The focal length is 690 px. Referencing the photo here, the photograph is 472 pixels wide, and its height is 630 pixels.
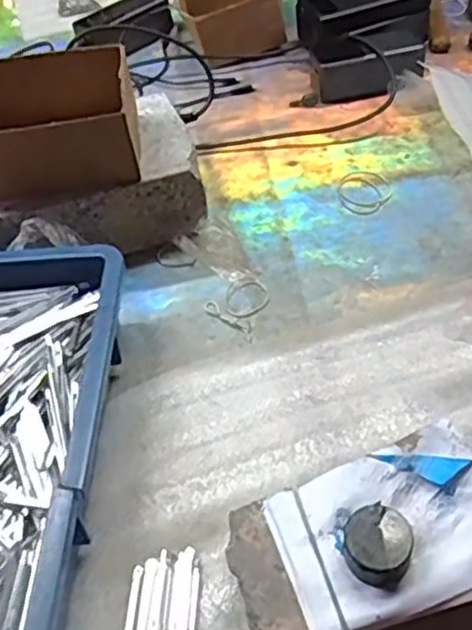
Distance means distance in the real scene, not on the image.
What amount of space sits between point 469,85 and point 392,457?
47.0 centimetres

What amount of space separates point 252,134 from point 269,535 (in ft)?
1.551

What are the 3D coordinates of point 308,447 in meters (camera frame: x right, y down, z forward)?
(0.051, 0.093, 0.492)

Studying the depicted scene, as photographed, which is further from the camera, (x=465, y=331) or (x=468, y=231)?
(x=468, y=231)

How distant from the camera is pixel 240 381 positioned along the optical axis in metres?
0.534

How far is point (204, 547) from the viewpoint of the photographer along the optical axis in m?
0.462

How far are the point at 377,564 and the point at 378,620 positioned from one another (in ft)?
0.097

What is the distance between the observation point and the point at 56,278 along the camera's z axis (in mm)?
569

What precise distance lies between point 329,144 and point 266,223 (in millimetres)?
138

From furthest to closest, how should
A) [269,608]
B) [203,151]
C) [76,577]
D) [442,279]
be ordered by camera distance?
[203,151]
[442,279]
[76,577]
[269,608]

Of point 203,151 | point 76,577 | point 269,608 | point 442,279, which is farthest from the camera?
point 203,151

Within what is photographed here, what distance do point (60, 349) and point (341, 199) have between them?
31.1 cm

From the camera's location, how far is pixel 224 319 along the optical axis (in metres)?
0.592

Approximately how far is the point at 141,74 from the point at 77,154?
33.1cm

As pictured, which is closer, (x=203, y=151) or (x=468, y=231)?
(x=468, y=231)

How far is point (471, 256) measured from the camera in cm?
60.6

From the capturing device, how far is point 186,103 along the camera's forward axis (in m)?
0.811

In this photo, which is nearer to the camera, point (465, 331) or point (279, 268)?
point (465, 331)

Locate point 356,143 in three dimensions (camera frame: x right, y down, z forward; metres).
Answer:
(0.129, -0.185, 0.728)

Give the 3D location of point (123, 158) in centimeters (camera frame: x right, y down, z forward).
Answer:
(-9.4, -13.2, 58.0)

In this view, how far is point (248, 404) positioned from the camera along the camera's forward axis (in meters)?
0.519

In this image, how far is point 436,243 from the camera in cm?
62.3

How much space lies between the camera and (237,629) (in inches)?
16.82
